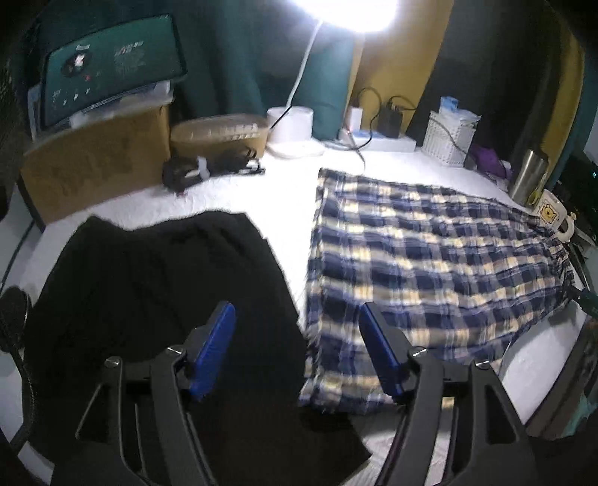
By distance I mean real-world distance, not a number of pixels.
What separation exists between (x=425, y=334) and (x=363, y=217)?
0.505 ft

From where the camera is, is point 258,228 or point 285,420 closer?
point 285,420

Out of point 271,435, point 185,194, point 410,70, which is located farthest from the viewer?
point 410,70

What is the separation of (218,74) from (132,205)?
0.273 metres

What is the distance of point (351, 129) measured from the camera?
45.0 centimetres

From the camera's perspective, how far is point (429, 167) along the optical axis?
0.431 metres

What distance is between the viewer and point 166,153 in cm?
26.9

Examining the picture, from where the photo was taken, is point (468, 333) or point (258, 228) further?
point (258, 228)

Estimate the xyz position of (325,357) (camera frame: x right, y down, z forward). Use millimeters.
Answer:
(21, 78, 150)

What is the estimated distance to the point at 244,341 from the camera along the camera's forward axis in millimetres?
154

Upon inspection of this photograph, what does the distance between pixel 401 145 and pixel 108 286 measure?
0.588m

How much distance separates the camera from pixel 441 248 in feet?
0.771

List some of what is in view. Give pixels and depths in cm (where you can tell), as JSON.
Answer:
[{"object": "cardboard box", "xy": [93, 164]}, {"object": "black garment", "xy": [149, 299], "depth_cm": 16.2}, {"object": "white textured table cover", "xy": [243, 194], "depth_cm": 29.2}, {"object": "paper roll", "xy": [292, 125], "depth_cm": 37.5}, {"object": "bright lamp", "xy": [351, 11]}]

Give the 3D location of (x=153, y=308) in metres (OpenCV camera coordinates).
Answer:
(-0.118, 0.049, 0.158)

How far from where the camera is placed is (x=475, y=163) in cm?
45.7

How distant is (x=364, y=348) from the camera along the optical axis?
0.514 ft

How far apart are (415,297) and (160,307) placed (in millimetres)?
224

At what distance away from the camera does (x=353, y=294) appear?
189mm
